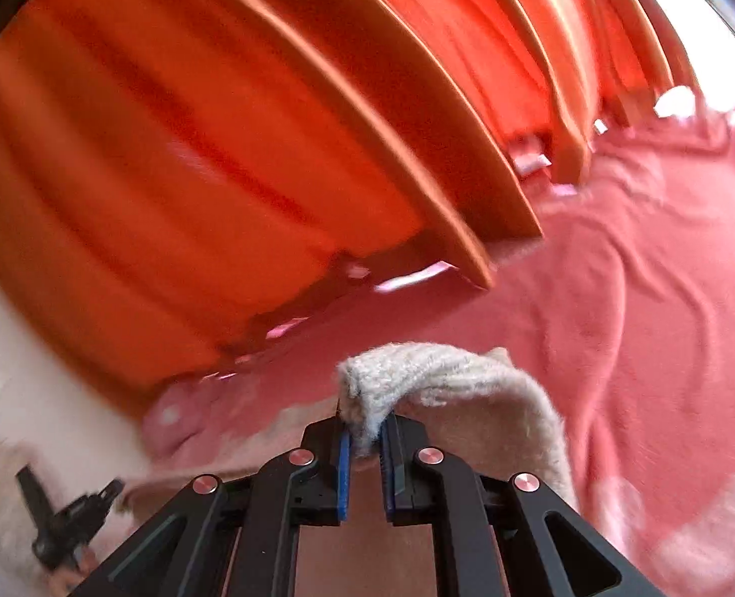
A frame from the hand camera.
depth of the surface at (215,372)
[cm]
66.6
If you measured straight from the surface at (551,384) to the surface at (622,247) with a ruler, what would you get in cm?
19.4
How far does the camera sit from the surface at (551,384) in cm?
25.6
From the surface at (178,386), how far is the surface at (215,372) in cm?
11.3
